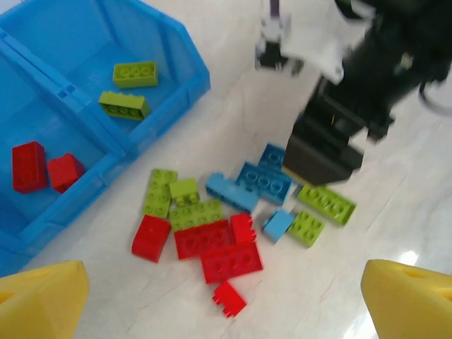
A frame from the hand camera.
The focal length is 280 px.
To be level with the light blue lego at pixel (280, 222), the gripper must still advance 7.2 in.
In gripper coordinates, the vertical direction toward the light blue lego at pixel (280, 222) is down.
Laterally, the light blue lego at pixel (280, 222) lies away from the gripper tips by 2.5 in right.
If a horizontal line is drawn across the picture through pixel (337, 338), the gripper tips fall above it.
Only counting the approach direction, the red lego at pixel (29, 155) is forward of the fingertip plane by 10.4 in.
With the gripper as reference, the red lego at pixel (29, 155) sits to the left.
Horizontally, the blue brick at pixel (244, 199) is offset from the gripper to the right.
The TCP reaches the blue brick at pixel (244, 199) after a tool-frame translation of 1.0 in right, 3.8 in down and 8.0 in forward.
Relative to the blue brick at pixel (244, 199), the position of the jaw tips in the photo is lower.
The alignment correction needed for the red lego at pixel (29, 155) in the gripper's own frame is 10.0 in left and 2.7 in down.
